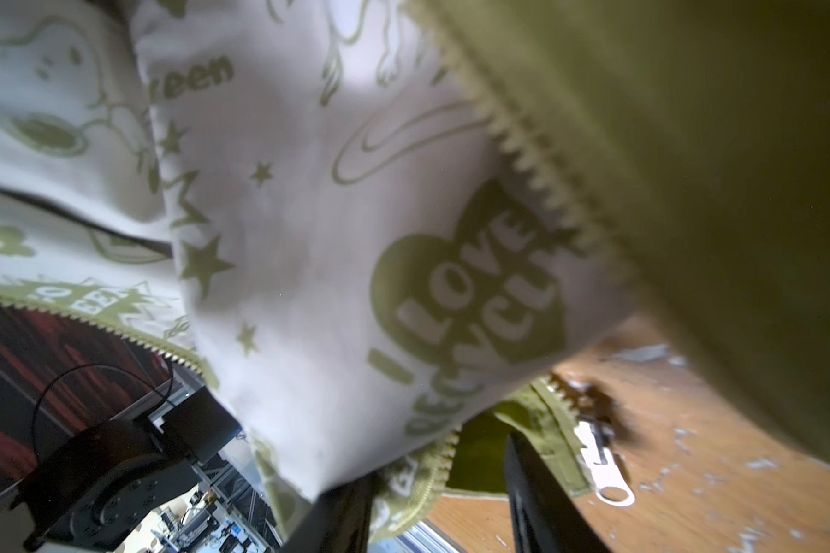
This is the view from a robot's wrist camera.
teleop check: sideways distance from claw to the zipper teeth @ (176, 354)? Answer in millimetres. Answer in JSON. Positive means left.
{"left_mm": 108}
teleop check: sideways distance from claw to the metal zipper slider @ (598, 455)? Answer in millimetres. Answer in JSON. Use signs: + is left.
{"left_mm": -62}
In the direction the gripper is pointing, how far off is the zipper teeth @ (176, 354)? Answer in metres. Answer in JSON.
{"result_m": 0.041}
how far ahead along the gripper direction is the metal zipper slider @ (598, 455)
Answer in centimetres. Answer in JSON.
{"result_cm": 1.3}
